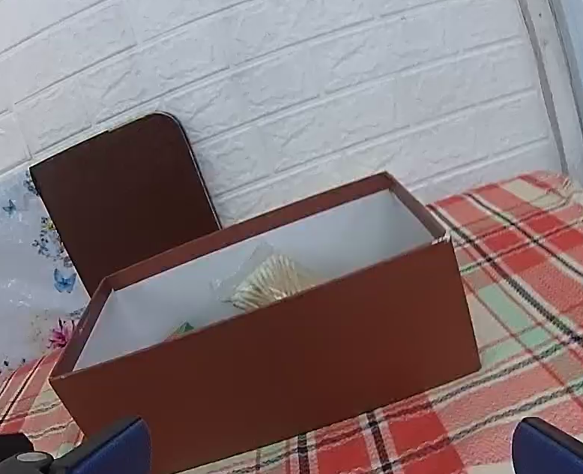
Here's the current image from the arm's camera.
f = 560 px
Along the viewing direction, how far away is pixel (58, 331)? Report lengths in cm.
72.9 centimetres
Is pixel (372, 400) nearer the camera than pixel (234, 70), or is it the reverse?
pixel (372, 400)
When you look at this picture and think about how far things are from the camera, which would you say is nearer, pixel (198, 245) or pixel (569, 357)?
pixel (569, 357)
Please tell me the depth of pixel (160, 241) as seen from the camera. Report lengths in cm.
70.7 centimetres
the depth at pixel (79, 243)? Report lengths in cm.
70.1 centimetres
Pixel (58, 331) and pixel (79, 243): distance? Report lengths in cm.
13.6 centimetres
